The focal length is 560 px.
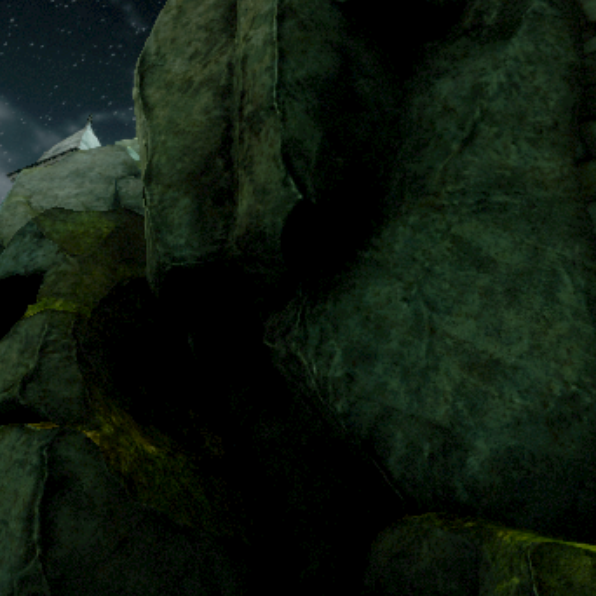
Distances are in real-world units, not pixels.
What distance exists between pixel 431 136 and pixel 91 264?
495 centimetres

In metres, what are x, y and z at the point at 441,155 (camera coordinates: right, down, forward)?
(1.49, -1.52, 5.84)

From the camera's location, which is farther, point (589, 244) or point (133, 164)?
point (133, 164)

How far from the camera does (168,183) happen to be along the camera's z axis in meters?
6.39

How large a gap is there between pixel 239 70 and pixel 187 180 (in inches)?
59.2

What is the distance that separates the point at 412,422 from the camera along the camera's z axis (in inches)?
192

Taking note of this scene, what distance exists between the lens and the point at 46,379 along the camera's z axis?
6.05 m

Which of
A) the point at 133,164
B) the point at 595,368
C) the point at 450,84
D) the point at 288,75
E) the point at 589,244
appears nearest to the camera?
the point at 595,368

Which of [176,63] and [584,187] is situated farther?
[176,63]

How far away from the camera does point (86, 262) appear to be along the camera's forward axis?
25.7ft

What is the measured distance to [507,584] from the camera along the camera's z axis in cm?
353

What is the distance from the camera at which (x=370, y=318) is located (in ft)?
17.5

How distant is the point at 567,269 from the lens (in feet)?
16.9

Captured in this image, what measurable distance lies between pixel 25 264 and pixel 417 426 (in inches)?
239

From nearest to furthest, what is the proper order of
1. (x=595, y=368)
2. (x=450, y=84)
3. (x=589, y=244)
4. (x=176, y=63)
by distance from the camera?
(x=595, y=368)
(x=589, y=244)
(x=450, y=84)
(x=176, y=63)

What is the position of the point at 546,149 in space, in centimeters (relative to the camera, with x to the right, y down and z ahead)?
(248, -154, 571)

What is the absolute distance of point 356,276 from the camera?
5578 millimetres

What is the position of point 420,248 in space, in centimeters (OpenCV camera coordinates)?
(116, -53, 553)

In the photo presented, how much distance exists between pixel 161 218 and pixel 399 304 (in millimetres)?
2832

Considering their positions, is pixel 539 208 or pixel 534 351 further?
pixel 539 208

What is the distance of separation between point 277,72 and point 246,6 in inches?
63.6

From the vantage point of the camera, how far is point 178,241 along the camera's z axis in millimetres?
6095

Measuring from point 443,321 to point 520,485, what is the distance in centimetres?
132
